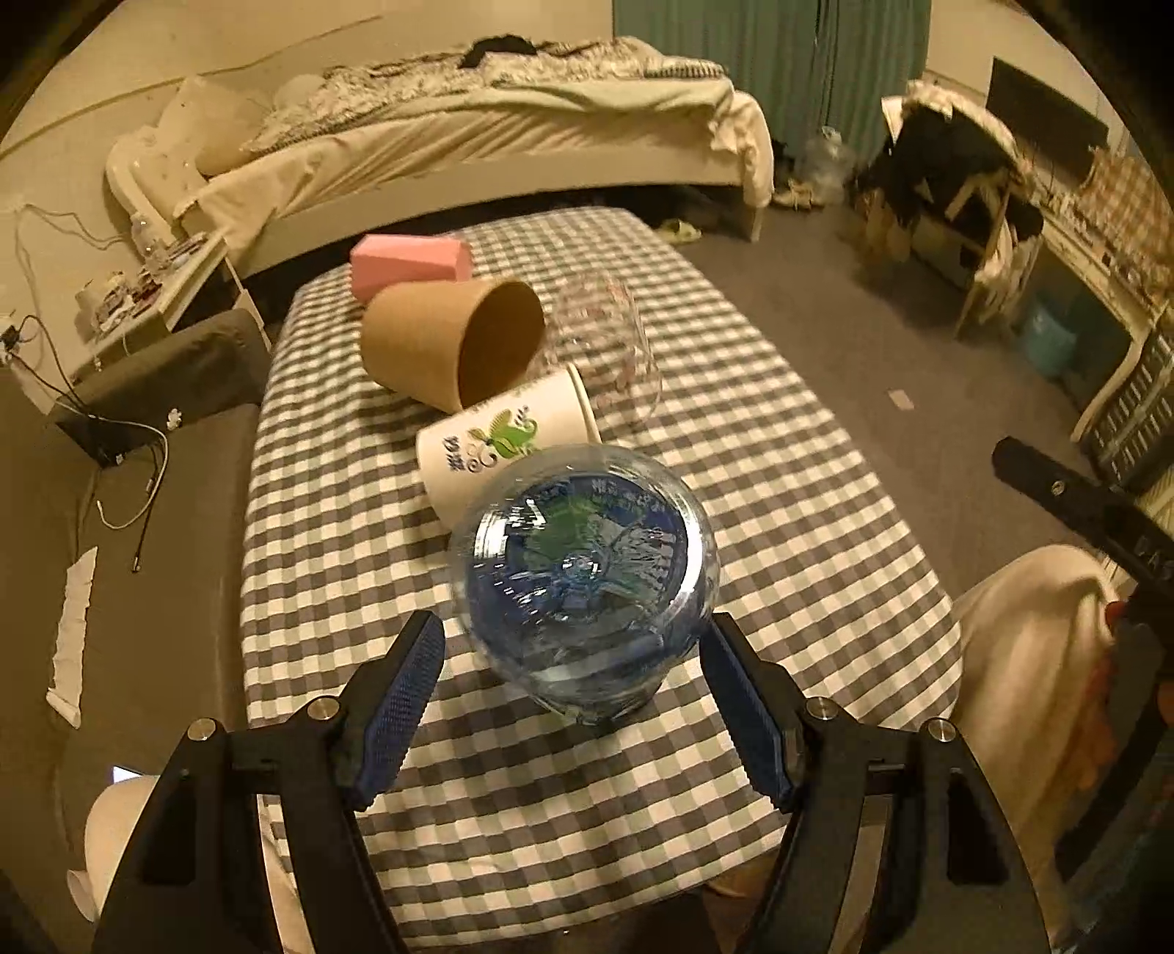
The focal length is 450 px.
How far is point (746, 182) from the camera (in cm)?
120.4
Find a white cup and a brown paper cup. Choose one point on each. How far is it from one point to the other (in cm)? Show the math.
White cup: at (467, 448), depth ≈ 19.3 cm
Brown paper cup: at (450, 346), depth ≈ 20.7 cm
Offset across the image ≈ 5.5 cm
Depth offset = 20.7 − 19.3 = 1.4 cm
Total distance = √(offset across the image² + depth offset²) = √(5.5² + 1.4²) = 5.7 cm
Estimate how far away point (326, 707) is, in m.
0.072
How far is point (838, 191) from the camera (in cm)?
175.7
